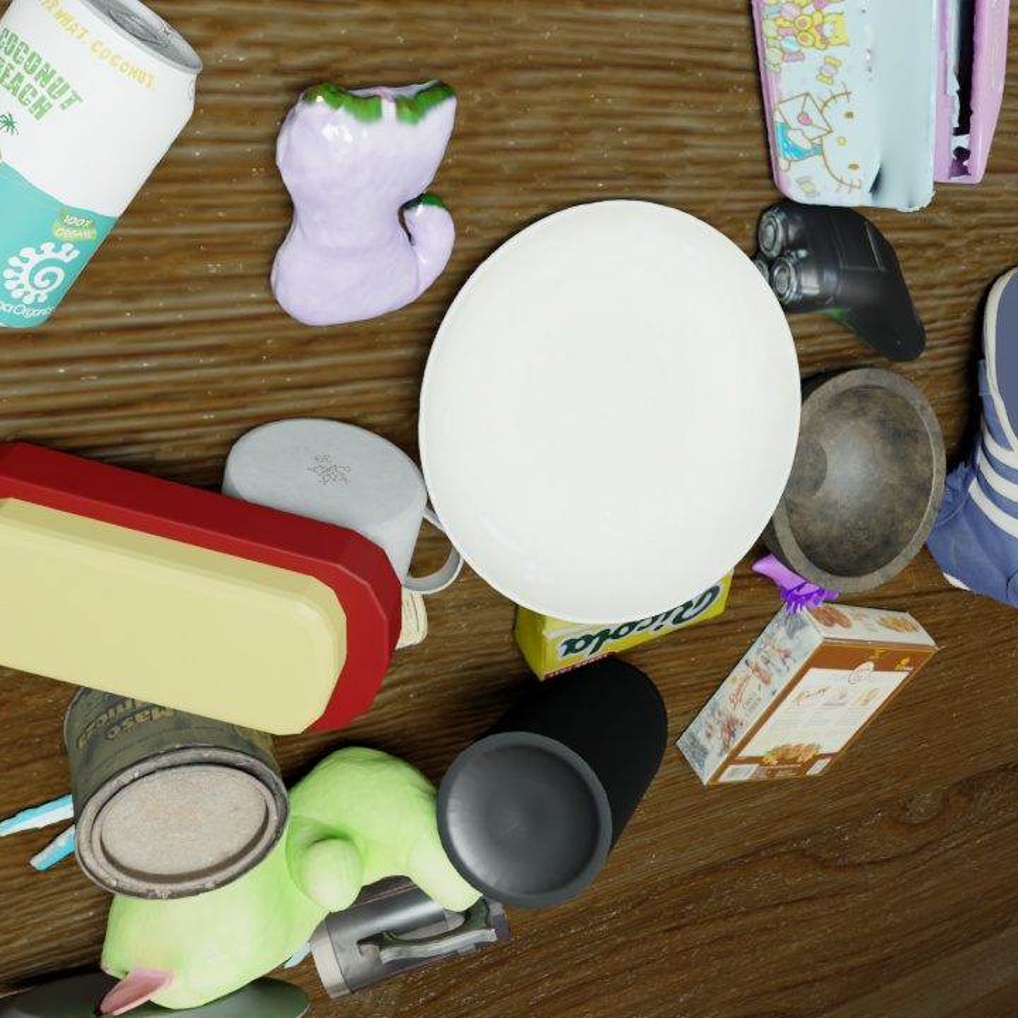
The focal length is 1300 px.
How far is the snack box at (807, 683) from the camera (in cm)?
92.4
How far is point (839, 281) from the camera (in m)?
0.616
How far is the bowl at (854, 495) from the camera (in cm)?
71.2
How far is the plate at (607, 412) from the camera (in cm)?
57.0
